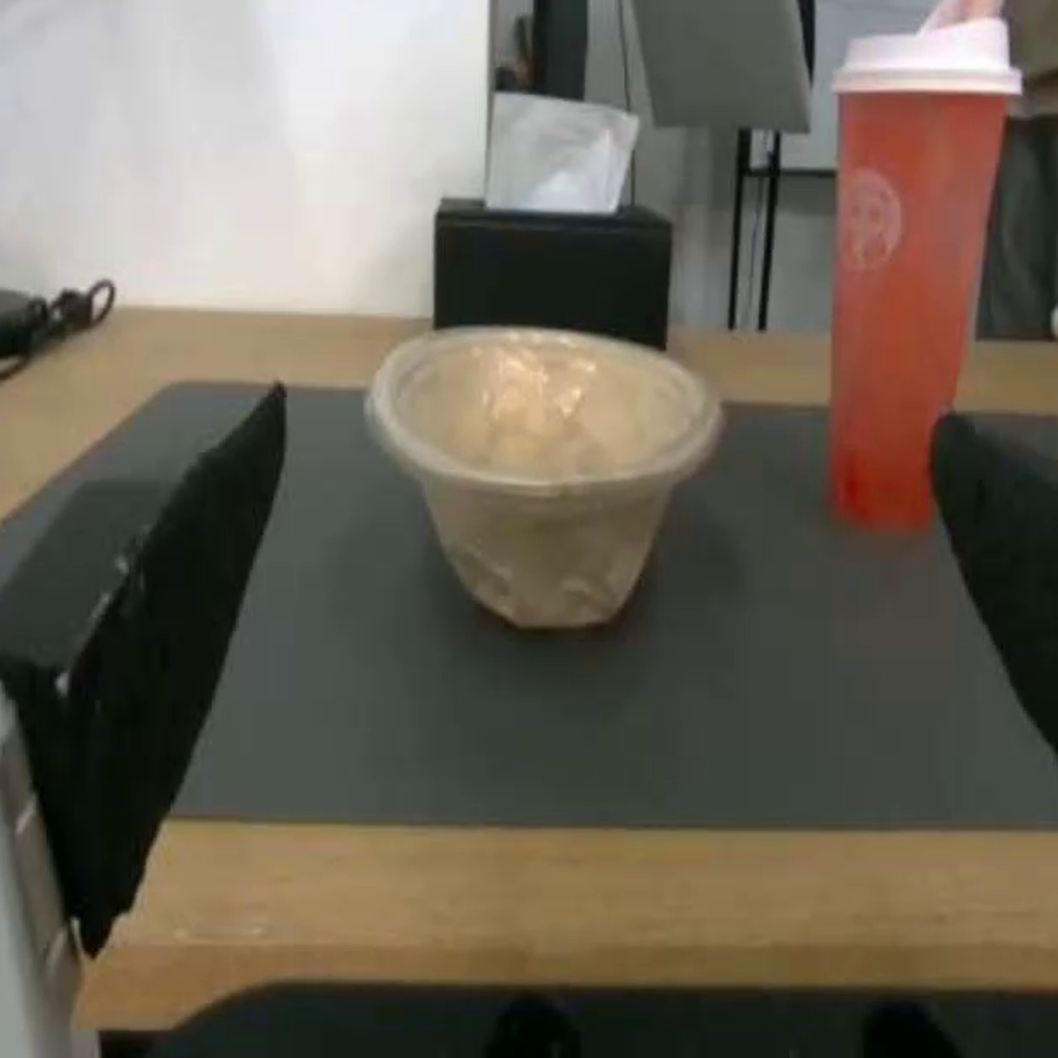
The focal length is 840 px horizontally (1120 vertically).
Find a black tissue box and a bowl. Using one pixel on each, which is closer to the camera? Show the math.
Black tissue box: at (510, 269), depth ≈ 68.4 cm
Bowl: at (544, 441), depth ≈ 43.3 cm
Comparison: 43.3 < 68.4
Answer: bowl
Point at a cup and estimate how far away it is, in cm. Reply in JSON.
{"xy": [922, 97], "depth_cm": 37.8}
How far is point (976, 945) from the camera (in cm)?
23.3
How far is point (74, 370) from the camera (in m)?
0.634
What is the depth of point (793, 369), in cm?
71.7
